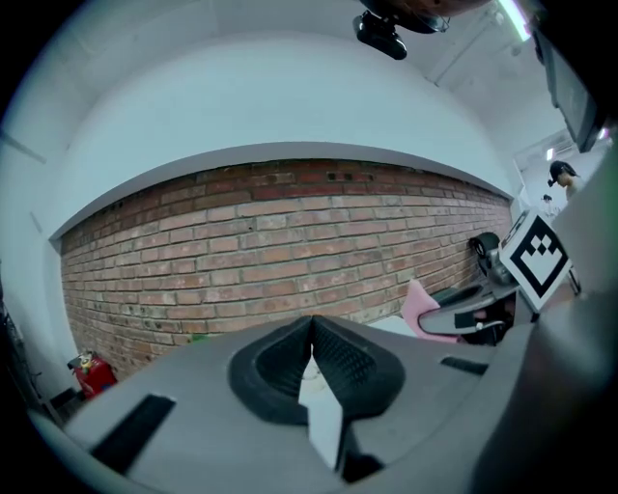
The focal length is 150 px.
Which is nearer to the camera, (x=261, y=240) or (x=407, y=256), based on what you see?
(x=261, y=240)

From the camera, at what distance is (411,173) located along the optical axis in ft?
2.144

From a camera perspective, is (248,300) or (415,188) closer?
(248,300)

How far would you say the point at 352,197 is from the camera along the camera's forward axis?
0.572 m

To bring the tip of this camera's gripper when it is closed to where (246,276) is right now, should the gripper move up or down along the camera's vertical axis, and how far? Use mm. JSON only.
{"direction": "down", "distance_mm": 55}

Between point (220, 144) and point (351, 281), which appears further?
point (351, 281)

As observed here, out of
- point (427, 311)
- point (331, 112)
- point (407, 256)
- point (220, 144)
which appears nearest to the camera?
point (427, 311)

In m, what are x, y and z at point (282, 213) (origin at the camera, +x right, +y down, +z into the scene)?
(-0.103, -0.117, 0.520)

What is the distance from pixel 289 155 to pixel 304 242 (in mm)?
326

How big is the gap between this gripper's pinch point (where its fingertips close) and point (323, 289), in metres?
0.419

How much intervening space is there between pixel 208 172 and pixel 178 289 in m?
0.478

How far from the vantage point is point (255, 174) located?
513 mm

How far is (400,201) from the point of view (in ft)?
2.017

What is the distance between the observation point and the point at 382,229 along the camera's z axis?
0.580 metres

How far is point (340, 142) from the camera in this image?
432 millimetres

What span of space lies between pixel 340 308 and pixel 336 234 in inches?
10.98

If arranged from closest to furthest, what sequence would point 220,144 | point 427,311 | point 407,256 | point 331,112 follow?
point 427,311, point 220,144, point 331,112, point 407,256

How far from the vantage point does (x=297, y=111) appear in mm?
417

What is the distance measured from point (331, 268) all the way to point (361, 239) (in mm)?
169

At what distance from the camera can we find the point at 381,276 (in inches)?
21.86

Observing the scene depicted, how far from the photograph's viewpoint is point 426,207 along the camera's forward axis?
2.114ft

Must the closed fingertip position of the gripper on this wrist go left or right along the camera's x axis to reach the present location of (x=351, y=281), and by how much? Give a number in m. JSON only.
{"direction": "right", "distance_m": 0.147}

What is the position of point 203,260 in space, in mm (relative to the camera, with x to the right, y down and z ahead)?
(-386, 53, 452)

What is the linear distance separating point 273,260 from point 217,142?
1.453ft

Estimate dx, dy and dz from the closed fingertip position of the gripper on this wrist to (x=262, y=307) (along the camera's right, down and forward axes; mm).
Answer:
(-176, 164, 360)

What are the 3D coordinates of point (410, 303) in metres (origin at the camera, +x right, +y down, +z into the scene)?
(0.142, 0.082, 0.173)

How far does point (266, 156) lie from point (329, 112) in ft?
0.992
